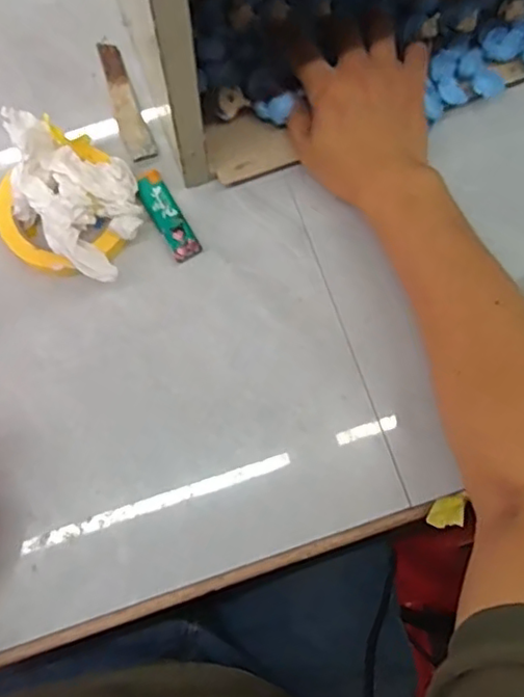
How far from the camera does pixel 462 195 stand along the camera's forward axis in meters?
0.53

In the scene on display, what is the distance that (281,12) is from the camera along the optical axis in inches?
21.03

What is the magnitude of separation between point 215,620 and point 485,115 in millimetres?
494

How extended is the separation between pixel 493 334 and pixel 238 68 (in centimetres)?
30.6

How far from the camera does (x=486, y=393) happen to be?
39.0 cm

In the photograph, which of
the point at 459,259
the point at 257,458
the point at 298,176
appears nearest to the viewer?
the point at 459,259

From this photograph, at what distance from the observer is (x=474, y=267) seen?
1.400 feet

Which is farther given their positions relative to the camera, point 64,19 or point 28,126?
point 64,19

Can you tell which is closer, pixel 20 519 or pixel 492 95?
pixel 20 519

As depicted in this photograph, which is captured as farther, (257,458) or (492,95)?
(492,95)

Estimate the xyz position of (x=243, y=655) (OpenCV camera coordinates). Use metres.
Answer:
(-0.016, 0.266, 0.554)

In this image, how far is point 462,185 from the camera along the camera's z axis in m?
0.54

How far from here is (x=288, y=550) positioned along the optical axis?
463mm

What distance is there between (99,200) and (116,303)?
0.258ft

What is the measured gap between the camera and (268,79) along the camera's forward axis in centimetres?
51.2

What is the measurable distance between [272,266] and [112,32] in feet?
0.83

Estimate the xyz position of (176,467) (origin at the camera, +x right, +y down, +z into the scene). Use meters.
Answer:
(-0.063, 0.088, 0.477)

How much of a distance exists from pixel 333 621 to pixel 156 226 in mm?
344

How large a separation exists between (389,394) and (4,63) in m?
0.42

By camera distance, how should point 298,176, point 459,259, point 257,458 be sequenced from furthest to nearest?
point 298,176 → point 257,458 → point 459,259

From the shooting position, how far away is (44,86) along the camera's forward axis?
0.55 metres

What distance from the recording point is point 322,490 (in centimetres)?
46.7

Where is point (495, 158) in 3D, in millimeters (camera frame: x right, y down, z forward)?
(192, -156, 536)
